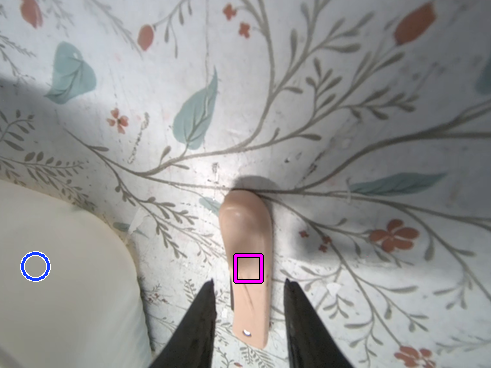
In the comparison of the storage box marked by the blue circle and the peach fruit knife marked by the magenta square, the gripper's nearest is the peach fruit knife.
